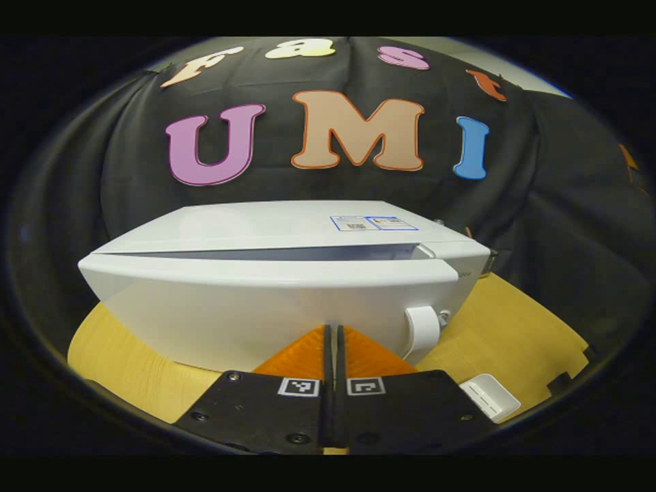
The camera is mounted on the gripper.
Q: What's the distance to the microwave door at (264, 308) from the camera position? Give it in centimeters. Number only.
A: 13.5
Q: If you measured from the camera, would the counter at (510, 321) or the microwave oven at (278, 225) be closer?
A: microwave oven
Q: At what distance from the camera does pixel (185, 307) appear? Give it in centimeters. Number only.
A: 13.3
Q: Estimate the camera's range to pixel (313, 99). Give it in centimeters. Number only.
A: 43.7
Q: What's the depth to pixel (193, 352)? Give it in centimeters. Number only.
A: 17.0
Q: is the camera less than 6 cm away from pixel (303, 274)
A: no
